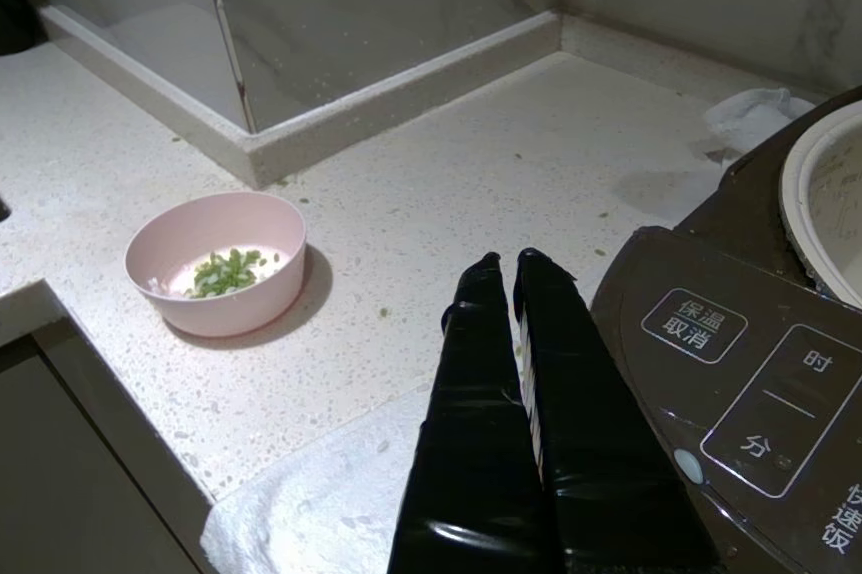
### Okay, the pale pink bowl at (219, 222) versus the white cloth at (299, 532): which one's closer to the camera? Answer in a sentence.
The nearer one is the white cloth.

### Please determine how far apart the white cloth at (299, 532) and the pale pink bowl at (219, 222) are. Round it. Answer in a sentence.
My estimate is 26 centimeters.

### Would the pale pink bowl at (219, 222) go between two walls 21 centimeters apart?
Yes.

